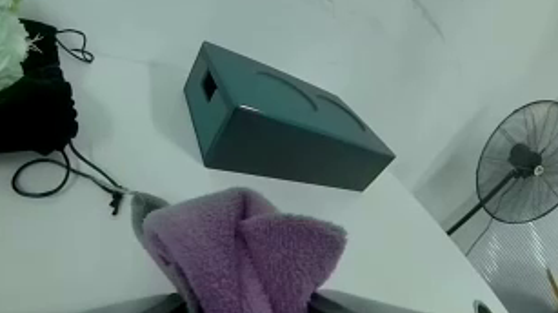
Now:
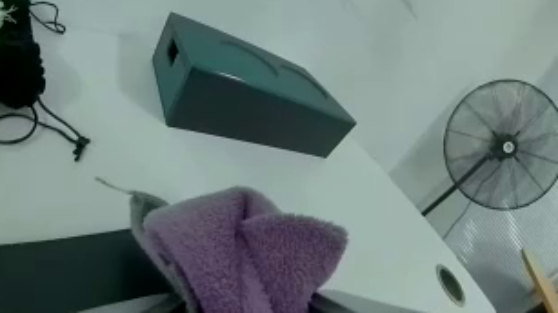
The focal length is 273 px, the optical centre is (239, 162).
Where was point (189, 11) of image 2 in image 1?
[224, 41]
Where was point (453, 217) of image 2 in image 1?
[475, 235]
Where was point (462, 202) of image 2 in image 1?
[485, 220]
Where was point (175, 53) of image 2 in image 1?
[213, 88]
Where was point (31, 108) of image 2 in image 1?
[62, 152]
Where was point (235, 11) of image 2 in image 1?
[266, 38]
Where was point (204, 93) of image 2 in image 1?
[245, 132]
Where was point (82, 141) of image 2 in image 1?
[119, 190]
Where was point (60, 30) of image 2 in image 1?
[88, 58]
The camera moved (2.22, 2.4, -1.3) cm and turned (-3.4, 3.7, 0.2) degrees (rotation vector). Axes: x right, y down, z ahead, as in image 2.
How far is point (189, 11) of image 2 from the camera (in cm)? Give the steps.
Same point in image 1: (224, 41)
Lens distortion: too large to triangulate
Estimated depth: about 37.2 cm
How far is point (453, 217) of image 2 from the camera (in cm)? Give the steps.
Same point in image 1: (475, 235)
Lens distortion: too large to triangulate
Estimated depth: about 181.3 cm
